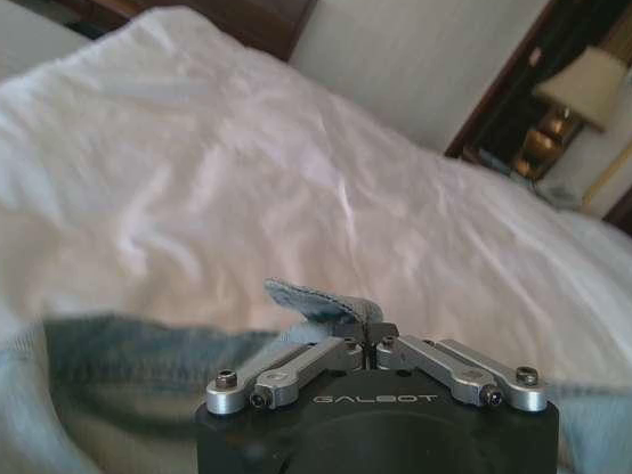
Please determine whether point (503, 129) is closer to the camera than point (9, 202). No
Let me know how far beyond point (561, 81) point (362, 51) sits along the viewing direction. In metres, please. 1.03 metres
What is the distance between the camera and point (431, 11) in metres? 3.11 metres
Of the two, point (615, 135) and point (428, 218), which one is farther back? Point (615, 135)
